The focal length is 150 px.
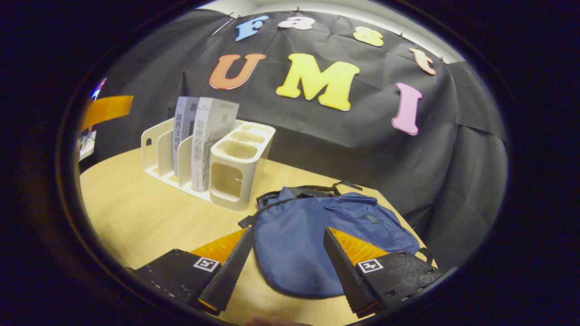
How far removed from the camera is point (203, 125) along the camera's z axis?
10.29 inches

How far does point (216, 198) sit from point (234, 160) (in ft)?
0.397

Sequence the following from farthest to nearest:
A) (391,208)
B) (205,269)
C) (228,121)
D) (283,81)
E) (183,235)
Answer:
(283,81), (391,208), (228,121), (183,235), (205,269)

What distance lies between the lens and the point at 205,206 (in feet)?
0.991

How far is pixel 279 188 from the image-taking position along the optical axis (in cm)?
48.1

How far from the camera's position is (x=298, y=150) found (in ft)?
2.290

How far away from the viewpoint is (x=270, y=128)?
44.9cm

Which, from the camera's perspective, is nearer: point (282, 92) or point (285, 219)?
point (285, 219)

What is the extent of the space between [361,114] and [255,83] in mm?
548

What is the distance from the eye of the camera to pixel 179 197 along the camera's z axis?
0.294 m

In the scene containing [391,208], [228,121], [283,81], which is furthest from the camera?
[283,81]

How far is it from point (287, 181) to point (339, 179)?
30.8 centimetres

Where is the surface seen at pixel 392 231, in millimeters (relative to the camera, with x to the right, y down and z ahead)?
(274, 162, 290)

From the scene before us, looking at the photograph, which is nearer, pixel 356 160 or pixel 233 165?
pixel 233 165

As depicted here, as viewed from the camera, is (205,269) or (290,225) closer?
(205,269)

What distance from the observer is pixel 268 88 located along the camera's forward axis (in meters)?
0.619

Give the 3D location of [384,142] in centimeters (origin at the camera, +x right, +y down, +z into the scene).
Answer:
(45.8, -18.4, 57.5)

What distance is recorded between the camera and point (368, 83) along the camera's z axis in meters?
0.495

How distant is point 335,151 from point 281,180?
30.8 centimetres

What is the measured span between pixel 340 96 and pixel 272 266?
2.394 ft

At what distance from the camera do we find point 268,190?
0.445 meters

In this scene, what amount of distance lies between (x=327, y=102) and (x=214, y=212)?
0.655 m

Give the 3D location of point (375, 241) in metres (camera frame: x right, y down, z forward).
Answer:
(0.200, 0.166, 0.263)
